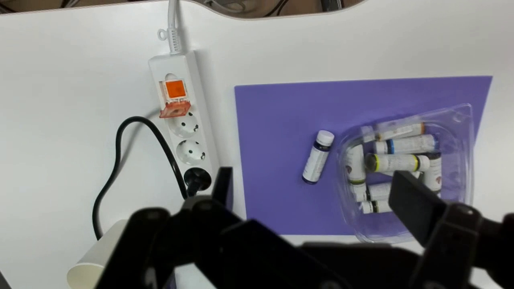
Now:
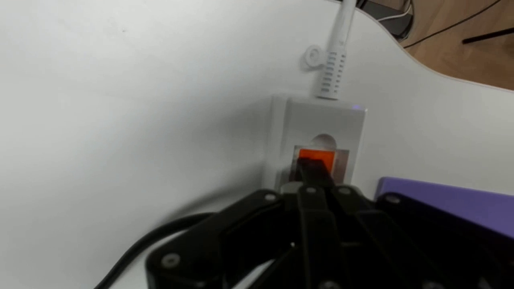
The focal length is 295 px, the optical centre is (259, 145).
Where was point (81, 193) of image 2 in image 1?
[94, 121]
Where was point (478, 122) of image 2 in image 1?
[280, 40]
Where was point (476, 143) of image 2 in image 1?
[284, 54]
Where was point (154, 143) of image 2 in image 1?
[113, 92]
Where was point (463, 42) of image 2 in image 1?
out of view
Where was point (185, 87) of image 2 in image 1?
[114, 63]
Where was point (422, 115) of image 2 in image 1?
[242, 46]
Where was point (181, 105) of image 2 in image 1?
[116, 72]
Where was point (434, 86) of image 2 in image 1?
[242, 27]
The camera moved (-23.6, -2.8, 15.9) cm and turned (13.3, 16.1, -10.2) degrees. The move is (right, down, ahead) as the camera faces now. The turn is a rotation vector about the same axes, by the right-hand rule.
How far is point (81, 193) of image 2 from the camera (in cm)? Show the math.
Same point in image 1: (94, 121)
Lens distortion: small
Corrected for the turn = (94, 121) rotated by (-13.3, -16.1, 10.2) degrees = (-35, 148)
Shift in x = -35 − 81 = -116 px
Pixels from centre = -35 − 259 = -294 px
Depth = (focal length × move right − pixels from centre × move ahead) ÷ shift = (295 × (-23.6) − (-294) × 15.9) ÷ (-116) = (-6962 − (-4674.6)) ÷ (-116) = -2287.4 ÷ (-116) = 19.7 cm
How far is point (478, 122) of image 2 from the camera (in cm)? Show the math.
Same point in image 1: (280, 40)
Lens distortion: small
Corrected for the turn = (280, 40) rotated by (-13.3, -16.1, 10.2) degrees = (209, 110)
Shift in x = 209 − 478 = -269 px
Pixels from centre = 209 − 259 = -50 px
Depth = (focal length × move right − pixels from centre × move ahead) ÷ shift = (295 × (-23.6) − (-50) × 15.9) ÷ (-269) = (-6962 − (-795)) ÷ (-269) = -6167 ÷ (-269) = 22.9 cm
